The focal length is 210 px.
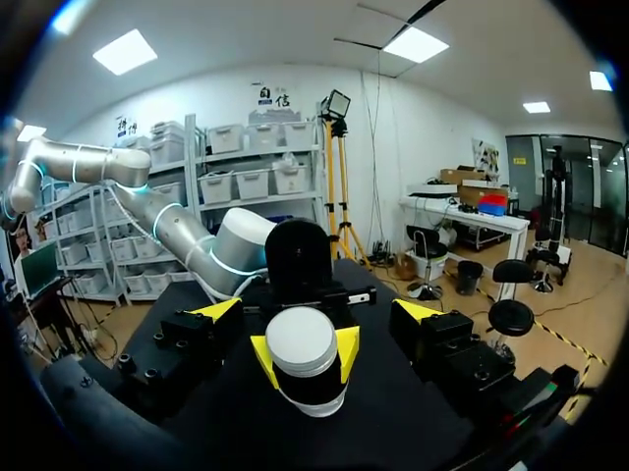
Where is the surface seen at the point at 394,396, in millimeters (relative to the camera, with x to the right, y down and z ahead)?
(108, 239, 212)

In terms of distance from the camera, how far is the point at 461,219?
1.514 metres

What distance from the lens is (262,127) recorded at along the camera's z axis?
1.573 meters

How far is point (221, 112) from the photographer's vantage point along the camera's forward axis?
6.025 feet

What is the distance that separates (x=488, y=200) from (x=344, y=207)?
4.686ft

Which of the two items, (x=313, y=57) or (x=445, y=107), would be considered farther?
(x=445, y=107)

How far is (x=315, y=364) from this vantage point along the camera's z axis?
0.309 feet

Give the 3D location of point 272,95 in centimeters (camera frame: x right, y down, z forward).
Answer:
(-52.8, -154.0, 194.7)

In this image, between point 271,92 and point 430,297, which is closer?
point 430,297

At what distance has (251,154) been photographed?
1591 millimetres

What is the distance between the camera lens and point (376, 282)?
0.566 m

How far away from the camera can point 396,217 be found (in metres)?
2.650

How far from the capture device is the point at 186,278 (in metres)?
1.544

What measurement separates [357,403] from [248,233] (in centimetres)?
31.2

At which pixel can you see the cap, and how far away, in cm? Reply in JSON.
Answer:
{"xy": [300, 339], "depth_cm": 10.1}

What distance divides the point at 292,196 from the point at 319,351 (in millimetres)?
1683

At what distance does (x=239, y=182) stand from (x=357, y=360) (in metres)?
1.540

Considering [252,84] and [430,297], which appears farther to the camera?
[252,84]
